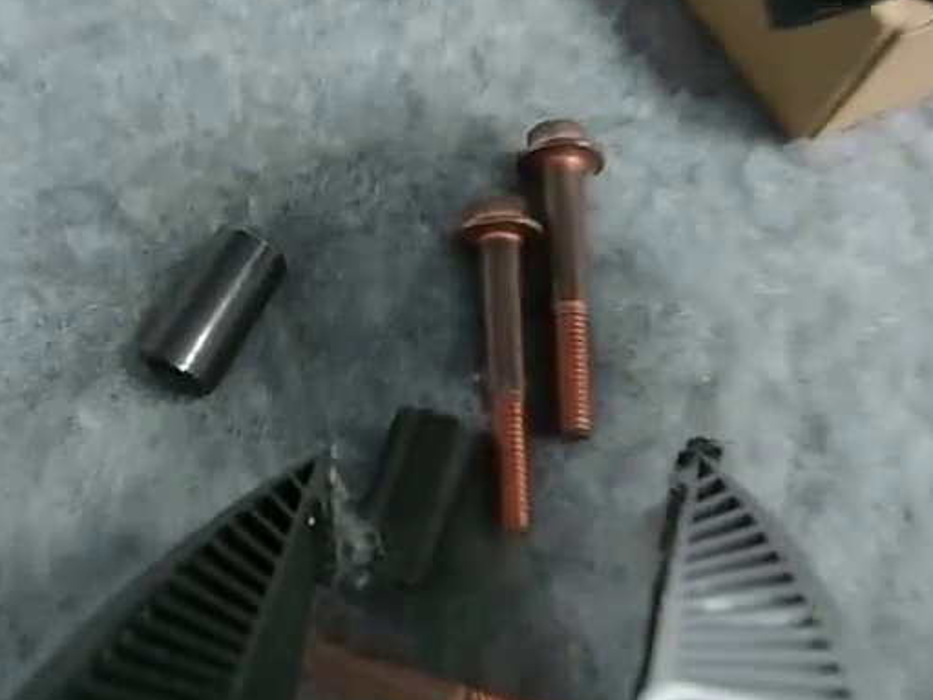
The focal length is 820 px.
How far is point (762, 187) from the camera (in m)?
0.201
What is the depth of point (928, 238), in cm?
19.6
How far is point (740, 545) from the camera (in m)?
0.101
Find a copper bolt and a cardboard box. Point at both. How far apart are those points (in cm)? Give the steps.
Copper bolt: at (563, 156), depth ≈ 19.0 cm
Cardboard box: at (842, 68), depth ≈ 18.4 cm
Difference across the image ≈ 6.3 cm
Depth difference = 19.0 - 18.4 = 0.6 cm
Distance = sqrt(difference across the image^2 + depth difference^2) = sqrt(6.3^2 + 0.6^2) = 6.3 cm
